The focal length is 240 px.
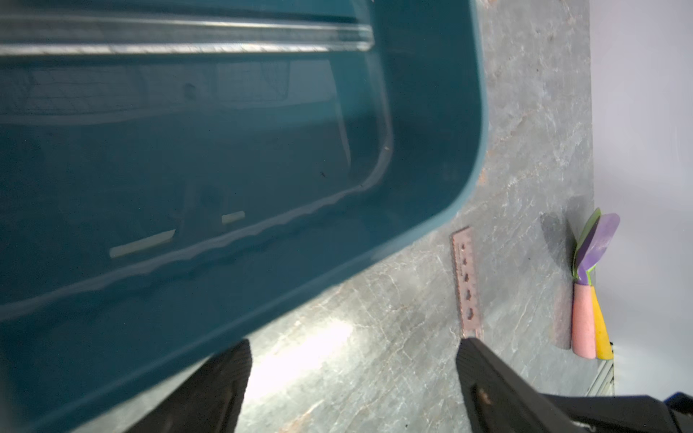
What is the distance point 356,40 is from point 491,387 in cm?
17.5

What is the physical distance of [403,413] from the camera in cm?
19.3

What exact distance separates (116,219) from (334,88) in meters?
0.123

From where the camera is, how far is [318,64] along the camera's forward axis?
5.57 inches

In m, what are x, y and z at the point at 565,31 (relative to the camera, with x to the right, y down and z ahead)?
(0.283, -0.223, 0.317)

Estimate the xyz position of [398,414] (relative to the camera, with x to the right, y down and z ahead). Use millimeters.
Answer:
(39, 147, 190)

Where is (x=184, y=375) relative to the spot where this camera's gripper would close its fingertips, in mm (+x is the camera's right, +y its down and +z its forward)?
(-78, 21, 19)

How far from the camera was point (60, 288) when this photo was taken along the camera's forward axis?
0.307 ft

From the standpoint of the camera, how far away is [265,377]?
0.135 meters

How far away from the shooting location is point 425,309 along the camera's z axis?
20.1 cm

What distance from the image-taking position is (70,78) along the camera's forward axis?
9.3cm

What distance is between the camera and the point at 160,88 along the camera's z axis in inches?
4.18

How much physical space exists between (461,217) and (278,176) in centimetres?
16.7

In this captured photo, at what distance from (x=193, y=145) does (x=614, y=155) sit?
56.1cm

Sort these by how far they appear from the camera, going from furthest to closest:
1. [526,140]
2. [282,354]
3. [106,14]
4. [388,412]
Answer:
[526,140] → [388,412] → [282,354] → [106,14]

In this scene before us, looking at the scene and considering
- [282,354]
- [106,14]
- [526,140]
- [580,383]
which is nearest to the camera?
[106,14]

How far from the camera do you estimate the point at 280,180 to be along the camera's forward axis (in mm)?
133

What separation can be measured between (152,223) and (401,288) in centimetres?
15.7

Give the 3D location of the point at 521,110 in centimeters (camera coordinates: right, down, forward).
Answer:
(18.9, -10.6, 26.7)

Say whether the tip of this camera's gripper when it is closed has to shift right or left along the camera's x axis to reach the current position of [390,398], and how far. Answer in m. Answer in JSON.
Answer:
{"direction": "right", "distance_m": 0.032}

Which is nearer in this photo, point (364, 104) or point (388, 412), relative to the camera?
point (364, 104)

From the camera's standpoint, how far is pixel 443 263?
0.690 ft

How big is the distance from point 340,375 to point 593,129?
511 millimetres

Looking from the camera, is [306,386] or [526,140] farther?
[526,140]

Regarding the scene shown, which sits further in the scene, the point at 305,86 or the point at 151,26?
the point at 305,86

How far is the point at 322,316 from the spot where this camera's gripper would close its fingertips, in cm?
6.0

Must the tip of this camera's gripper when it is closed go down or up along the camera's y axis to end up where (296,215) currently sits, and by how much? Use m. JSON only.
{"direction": "up", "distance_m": 0.050}
